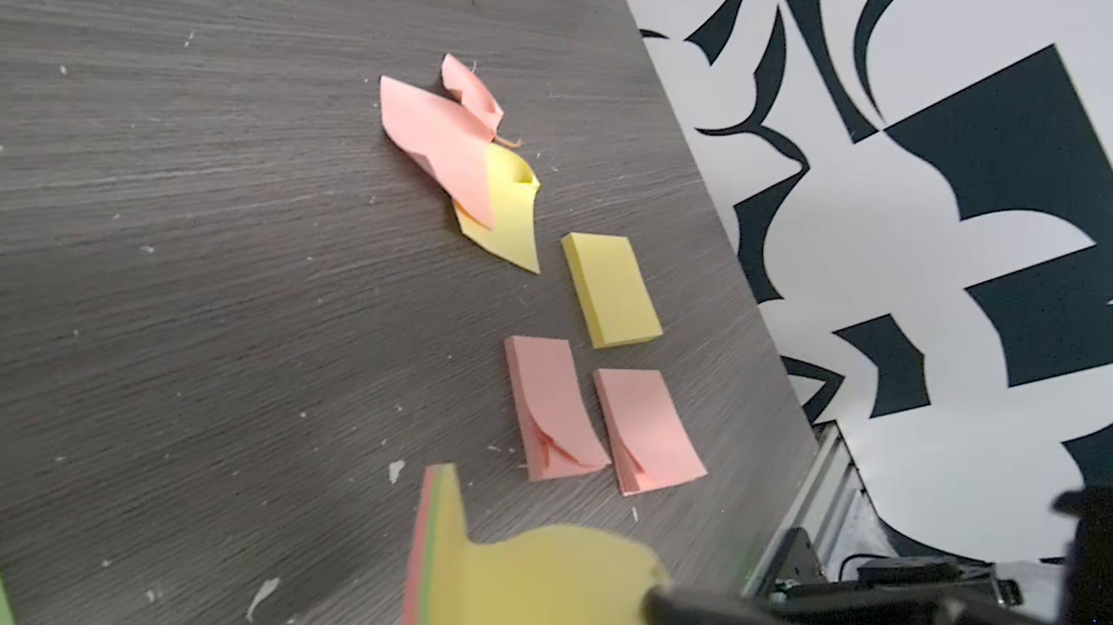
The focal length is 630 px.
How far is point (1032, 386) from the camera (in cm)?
60.2
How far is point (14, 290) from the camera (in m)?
0.200
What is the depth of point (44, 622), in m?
0.180
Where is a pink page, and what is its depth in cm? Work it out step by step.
Pixel: (562, 442)
Edges: (544, 338), (570, 475)
Size in the image = √((570 − 544)² + (475 − 338)²) = 139 px
True size ≈ 7.5 cm
Distance from the camera = focal length × true size ÷ size in the image = 630 × 7.5 ÷ 139 = 34.0 cm
